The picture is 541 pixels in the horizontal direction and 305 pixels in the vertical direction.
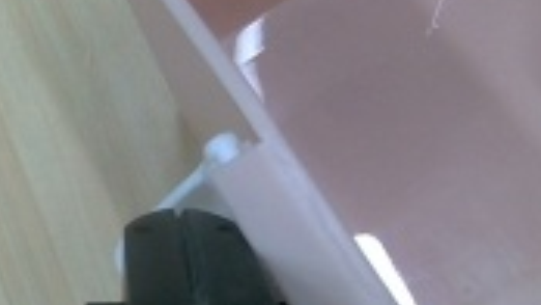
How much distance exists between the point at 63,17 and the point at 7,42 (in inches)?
0.92

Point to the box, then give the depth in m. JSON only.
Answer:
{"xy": [458, 166], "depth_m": 0.217}

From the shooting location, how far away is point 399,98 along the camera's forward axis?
225mm

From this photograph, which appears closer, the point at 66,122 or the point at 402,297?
the point at 402,297

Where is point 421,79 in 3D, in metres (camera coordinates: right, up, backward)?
(0.045, 0.022, -0.227)

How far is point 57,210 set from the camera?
0.22 m

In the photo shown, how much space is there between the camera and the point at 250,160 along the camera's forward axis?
0.322ft

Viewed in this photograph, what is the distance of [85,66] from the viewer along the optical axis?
0.24m

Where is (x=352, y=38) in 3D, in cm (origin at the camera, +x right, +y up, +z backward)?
(2.5, 3.6, -23.4)

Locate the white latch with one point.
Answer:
[222, 150]

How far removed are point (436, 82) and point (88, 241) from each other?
0.394ft

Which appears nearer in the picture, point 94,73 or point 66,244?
point 66,244

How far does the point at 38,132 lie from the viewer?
0.23m

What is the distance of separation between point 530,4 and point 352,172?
0.07 metres

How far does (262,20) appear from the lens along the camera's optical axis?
23.9 centimetres

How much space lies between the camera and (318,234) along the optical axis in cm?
9.3

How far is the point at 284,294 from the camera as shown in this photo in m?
0.09

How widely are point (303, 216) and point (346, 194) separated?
123 millimetres
